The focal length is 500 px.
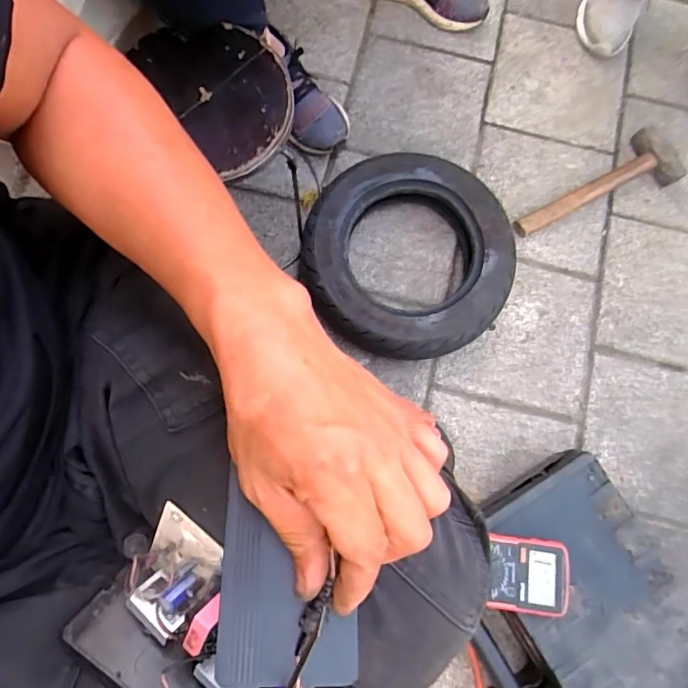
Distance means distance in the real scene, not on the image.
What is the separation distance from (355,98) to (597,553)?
0.823 m

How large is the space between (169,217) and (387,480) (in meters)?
0.184

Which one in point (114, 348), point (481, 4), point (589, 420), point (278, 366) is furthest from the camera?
point (481, 4)

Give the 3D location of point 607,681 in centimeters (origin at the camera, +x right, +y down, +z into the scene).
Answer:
(33.0, 42.2, 63.1)

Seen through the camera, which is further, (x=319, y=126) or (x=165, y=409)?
(x=319, y=126)

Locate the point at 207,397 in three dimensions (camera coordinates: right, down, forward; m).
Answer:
(-0.091, 0.036, 0.336)

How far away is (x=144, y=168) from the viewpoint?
0.282 meters

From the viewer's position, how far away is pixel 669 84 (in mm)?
921

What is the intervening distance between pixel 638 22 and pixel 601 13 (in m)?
0.071

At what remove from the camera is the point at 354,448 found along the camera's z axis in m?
0.238

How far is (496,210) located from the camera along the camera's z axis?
31.16 inches

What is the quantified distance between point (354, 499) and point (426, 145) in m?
0.794

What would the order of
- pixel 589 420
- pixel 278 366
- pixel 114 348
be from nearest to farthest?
pixel 278 366 → pixel 114 348 → pixel 589 420

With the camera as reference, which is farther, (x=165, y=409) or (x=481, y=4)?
(x=481, y=4)

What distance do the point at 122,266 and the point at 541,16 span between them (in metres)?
0.966

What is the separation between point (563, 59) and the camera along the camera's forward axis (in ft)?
3.049

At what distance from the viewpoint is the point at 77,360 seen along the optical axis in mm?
349

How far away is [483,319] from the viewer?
76.7 cm

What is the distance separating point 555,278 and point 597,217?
0.426 ft

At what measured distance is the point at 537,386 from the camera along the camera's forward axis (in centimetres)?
81.4

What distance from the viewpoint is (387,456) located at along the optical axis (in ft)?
0.826

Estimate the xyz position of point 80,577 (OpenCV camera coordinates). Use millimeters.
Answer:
(-176, 156, 337)

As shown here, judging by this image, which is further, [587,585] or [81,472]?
[587,585]
